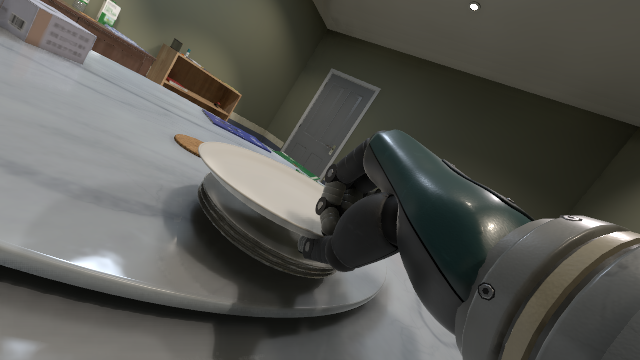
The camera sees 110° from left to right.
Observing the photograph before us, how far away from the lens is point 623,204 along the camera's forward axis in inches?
60.02

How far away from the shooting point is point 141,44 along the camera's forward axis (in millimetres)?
2127

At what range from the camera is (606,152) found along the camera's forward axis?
6.694 ft

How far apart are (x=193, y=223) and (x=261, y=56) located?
3.391 m

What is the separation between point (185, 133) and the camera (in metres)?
0.483

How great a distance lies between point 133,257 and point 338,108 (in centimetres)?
337.7

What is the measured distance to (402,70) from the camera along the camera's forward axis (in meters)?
2.990

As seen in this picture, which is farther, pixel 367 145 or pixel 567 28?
pixel 567 28

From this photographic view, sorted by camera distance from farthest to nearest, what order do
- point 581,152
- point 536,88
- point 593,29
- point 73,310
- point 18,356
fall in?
point 536,88 → point 581,152 → point 593,29 → point 73,310 → point 18,356

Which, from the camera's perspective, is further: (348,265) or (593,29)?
(593,29)

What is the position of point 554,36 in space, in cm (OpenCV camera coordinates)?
(178.3, -109.1, 172.1)

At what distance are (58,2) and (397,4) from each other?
2701 millimetres

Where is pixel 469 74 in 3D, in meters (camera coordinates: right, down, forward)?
(1.739, -1.227, 2.633)

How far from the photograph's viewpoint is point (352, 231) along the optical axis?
0.105 m

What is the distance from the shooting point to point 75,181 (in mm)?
181

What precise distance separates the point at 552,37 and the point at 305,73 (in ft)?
9.460

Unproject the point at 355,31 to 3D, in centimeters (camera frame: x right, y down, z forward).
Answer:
(50.9, -213.0, 324.7)

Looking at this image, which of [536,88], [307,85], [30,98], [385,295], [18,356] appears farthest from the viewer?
[307,85]

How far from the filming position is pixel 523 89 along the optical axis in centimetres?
237.4

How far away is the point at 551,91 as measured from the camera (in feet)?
7.181

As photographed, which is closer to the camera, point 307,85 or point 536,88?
point 536,88

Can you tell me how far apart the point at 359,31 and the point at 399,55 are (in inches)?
26.64

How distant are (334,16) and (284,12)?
727 millimetres
